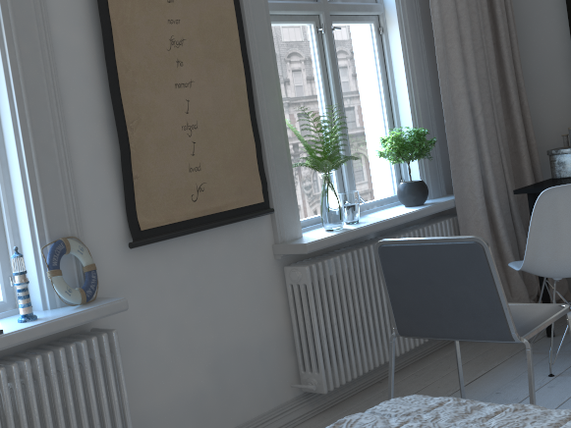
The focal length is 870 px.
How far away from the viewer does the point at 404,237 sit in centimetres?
424

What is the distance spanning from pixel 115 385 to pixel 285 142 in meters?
1.39

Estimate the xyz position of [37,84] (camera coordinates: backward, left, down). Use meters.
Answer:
(-2.80, 0.81, -0.43)

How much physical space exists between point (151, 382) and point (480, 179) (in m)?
2.19

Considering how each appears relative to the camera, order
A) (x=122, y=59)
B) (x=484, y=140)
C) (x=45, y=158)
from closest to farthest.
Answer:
(x=45, y=158), (x=122, y=59), (x=484, y=140)

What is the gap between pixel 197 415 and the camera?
3.31m

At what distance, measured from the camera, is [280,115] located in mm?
3747

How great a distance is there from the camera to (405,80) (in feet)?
15.0

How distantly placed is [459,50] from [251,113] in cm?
143

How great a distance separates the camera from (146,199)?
3135mm

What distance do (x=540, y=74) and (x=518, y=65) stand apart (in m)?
0.17

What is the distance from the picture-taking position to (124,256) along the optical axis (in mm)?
3074

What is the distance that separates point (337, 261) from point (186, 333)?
0.83 meters

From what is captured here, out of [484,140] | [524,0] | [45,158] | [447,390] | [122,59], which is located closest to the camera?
[45,158]

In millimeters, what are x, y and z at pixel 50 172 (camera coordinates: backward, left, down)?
(-2826, 776, -138)

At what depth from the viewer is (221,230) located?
3.47 metres

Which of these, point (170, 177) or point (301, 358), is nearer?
point (170, 177)

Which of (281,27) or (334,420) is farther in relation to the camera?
(281,27)

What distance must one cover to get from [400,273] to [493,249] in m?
1.72

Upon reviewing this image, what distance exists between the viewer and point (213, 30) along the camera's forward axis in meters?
3.43

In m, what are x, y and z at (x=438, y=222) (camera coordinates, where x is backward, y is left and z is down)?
(-4.47, -0.77, 0.04)

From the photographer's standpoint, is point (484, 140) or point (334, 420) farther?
point (484, 140)

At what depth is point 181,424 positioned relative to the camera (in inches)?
128
